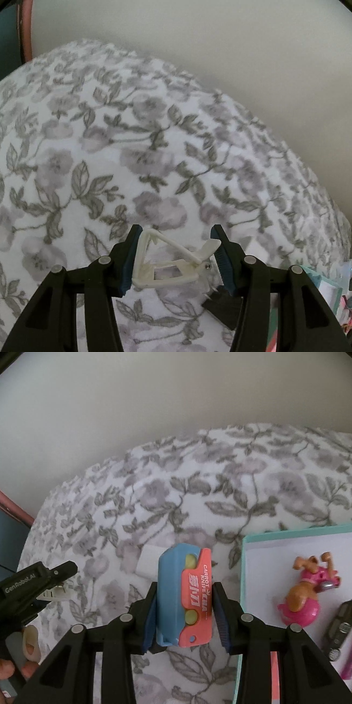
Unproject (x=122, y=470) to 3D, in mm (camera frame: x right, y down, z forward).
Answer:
(-133, -143, 382)

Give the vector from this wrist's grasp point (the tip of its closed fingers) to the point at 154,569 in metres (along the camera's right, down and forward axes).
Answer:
(-0.033, -0.002, 0.058)

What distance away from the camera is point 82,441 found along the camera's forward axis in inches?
17.83

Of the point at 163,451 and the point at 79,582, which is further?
the point at 163,451

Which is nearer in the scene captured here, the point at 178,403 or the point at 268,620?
the point at 268,620

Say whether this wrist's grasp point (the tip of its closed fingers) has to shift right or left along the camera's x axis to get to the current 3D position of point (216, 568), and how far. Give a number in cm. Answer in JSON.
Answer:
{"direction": "right", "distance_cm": 3.8}

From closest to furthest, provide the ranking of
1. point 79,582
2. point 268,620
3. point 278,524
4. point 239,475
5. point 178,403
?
point 268,620 < point 278,524 < point 239,475 < point 79,582 < point 178,403

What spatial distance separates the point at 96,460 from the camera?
0.518 m

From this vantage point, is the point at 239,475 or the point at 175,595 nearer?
the point at 175,595

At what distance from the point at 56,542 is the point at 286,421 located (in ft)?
2.198

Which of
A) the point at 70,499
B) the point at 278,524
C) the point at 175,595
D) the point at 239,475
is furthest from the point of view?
the point at 70,499

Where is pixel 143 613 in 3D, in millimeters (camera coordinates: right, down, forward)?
(-17, 44, 78)

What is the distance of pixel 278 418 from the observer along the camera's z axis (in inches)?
11.07

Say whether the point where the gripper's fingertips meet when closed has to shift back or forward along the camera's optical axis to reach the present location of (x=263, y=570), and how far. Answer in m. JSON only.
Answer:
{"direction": "forward", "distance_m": 0.030}

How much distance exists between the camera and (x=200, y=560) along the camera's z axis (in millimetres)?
112

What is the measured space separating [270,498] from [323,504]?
81 mm

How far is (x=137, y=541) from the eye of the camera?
0.810ft

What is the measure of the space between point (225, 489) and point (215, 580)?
129 millimetres

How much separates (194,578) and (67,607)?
287 millimetres

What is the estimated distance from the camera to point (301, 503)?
6.80 inches

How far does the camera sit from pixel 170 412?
1.156 feet

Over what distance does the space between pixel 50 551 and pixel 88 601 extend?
254 millimetres

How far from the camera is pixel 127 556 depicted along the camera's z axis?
0.241m

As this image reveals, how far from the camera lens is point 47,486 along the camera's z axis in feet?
2.261

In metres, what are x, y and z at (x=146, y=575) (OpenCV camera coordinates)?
(-0.035, 0.055, 0.185)

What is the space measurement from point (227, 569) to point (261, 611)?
0.200 feet

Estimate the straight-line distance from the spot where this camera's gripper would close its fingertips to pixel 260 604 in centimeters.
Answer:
8.4
